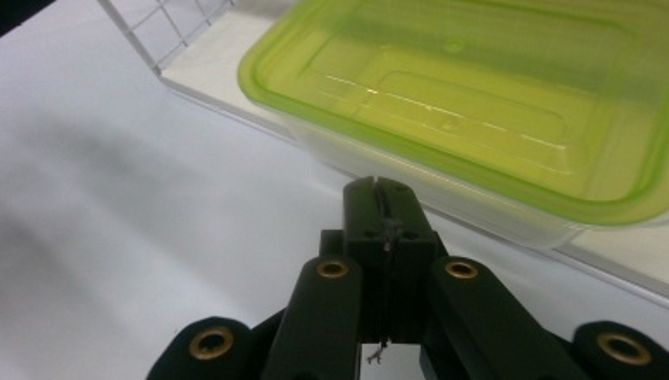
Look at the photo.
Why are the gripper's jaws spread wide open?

They aren't; the jaws are closed together.

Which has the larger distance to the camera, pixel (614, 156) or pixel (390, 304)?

Pixel (614, 156)

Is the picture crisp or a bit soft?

A bit soft and grainy.

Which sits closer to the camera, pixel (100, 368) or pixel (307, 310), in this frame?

Pixel (307, 310)

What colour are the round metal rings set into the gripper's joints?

The rings are a brassy gold colour.

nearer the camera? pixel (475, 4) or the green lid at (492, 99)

The green lid at (492, 99)

